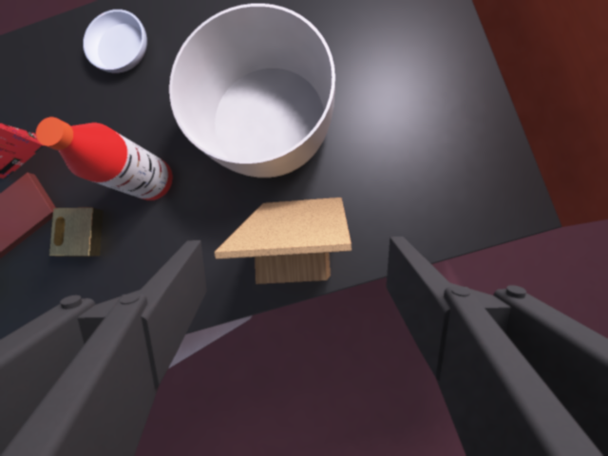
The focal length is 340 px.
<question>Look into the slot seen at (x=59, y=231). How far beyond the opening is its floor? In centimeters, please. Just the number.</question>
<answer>1.5</answer>
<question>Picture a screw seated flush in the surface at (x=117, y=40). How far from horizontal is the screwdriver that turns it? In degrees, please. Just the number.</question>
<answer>90</answer>
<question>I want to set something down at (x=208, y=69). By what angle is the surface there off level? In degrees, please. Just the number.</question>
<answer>84</answer>
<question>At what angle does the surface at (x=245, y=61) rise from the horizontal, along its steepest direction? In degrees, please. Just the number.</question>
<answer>77</answer>
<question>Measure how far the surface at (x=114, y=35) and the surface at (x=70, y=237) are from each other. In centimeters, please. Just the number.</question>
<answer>34.0</answer>
